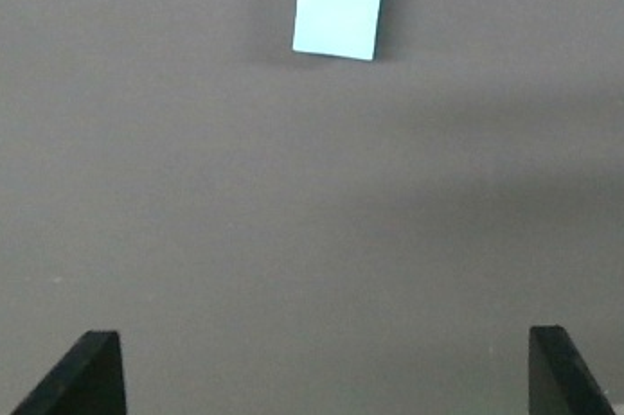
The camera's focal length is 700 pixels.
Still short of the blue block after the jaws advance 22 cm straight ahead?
Yep
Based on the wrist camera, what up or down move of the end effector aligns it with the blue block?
Up 10.5 cm
